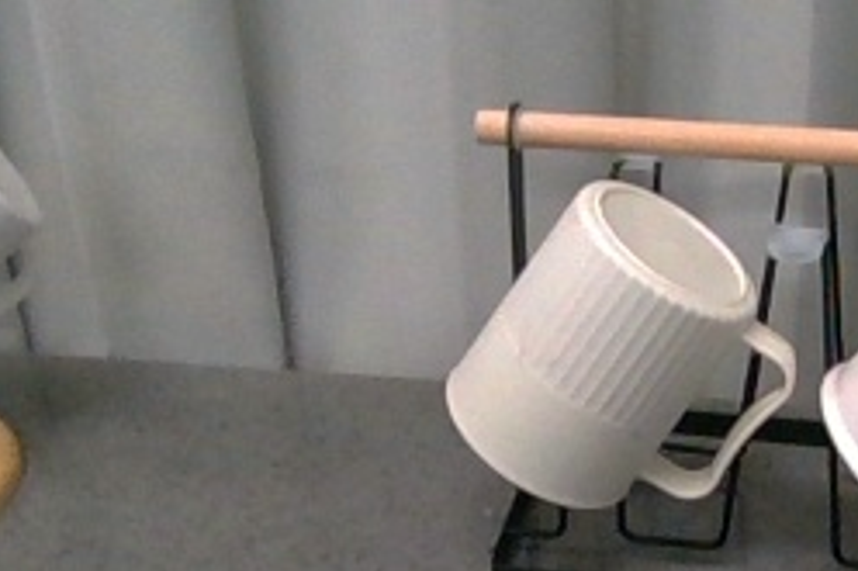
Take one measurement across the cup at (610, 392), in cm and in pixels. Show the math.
Real span ≈ 11.5 cm
Edge pixels: (536, 496), (719, 244)
Span in the image = sqrt((719 - 536)^2 + (496 - 244)^2) = 311 px
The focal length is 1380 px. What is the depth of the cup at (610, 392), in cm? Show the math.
Distance from the camera = focal length * real span / span in the image = 1380 * 11.5 / 311 = 51.0 cm
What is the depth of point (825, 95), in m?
0.612
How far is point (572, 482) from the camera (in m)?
0.508
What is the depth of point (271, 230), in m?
0.688
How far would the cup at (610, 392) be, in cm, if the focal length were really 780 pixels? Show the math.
Distance from the camera = focal length * real span / span in the image = 780 * 11.5 / 311 = 28.8 cm
